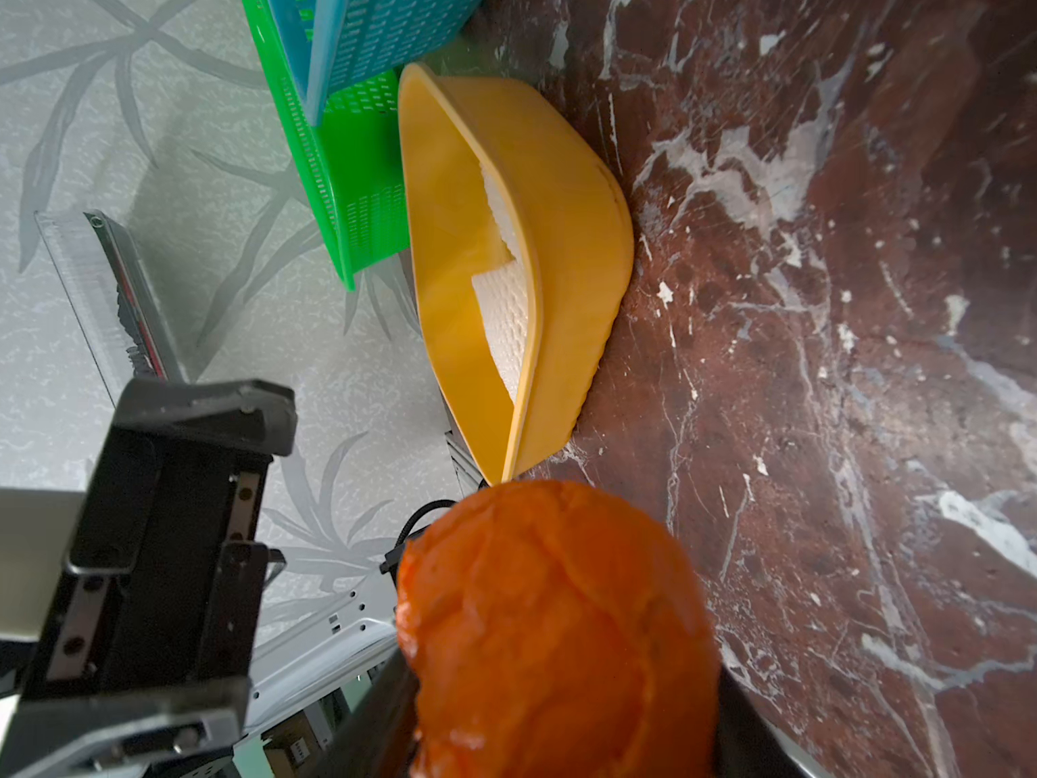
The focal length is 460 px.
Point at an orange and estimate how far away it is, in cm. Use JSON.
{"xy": [558, 630], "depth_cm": 6.4}
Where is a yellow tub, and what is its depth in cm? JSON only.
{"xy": [468, 120], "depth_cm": 18.8}
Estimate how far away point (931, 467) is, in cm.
13.5
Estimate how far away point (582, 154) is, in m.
0.204
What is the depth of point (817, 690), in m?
0.204
